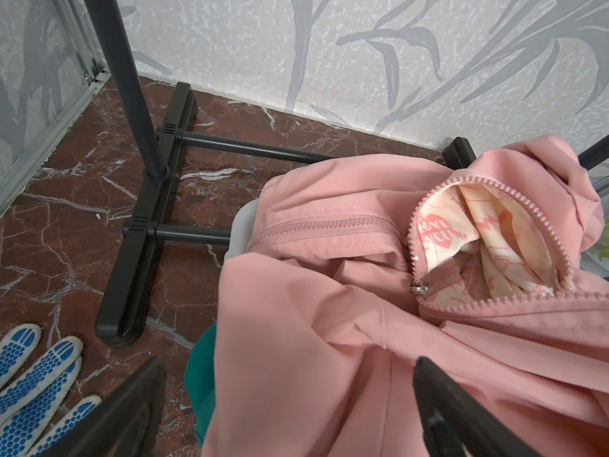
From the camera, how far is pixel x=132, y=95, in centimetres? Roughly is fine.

Roughly 24 centimetres.

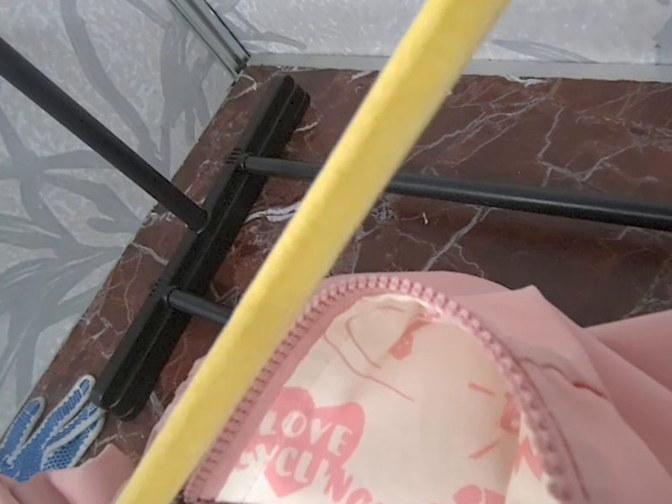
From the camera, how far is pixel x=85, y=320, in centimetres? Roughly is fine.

Roughly 71 centimetres.

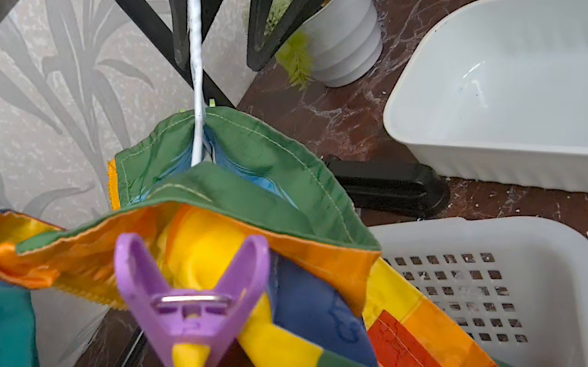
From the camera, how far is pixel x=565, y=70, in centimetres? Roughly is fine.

Roughly 47 centimetres.

